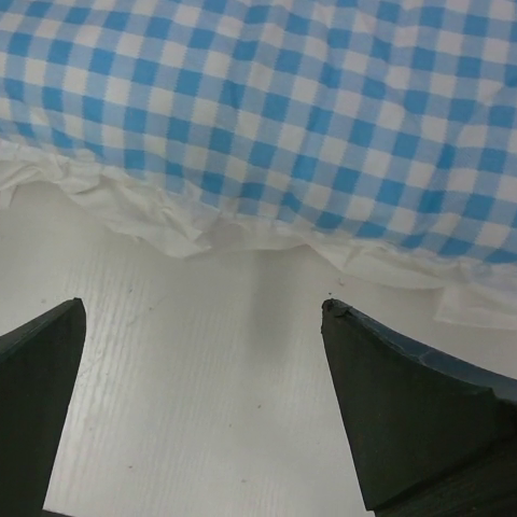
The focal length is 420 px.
### how much further does the gripper need to advance to be level with the gingham at (391,121)
(Unit: inches) Return JSON.
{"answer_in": 3}

### side-to-side offset of the gingham at (391,121) from fingertips
(Unit: inches) Return JSON. Count right as positive.
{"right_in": 3}

